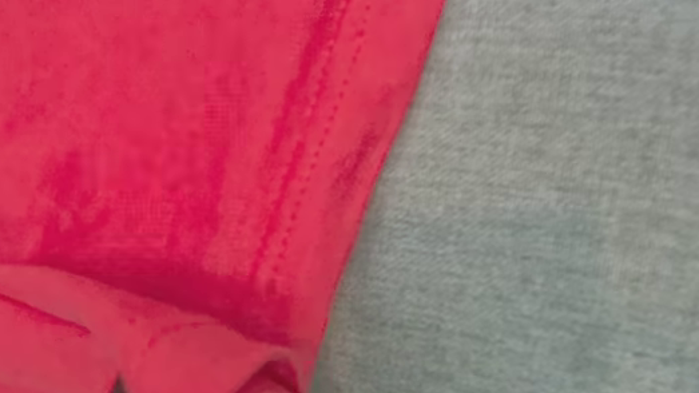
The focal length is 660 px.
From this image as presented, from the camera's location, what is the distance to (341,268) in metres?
0.124

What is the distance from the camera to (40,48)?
0.453 ft

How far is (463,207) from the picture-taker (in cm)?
12.7

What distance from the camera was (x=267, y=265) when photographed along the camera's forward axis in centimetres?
12.2

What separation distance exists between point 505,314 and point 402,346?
0.018 metres

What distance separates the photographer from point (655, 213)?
123mm

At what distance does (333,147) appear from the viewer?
12.4cm

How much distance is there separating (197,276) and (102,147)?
35mm

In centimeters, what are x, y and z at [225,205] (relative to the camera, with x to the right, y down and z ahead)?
(-2.3, 0.1, 12.5)

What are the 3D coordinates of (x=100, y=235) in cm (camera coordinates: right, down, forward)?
(-5.1, 0.7, 13.0)

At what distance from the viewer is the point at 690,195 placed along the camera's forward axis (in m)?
0.123

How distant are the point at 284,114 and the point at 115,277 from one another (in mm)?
46

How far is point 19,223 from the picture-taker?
0.438ft

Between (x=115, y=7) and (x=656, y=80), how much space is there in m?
0.099

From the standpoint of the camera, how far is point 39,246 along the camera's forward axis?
13.2 cm

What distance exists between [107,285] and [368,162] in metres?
0.053

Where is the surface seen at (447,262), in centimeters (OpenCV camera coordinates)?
(1.6, 1.2, 12.6)

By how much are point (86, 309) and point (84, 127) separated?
0.042 metres
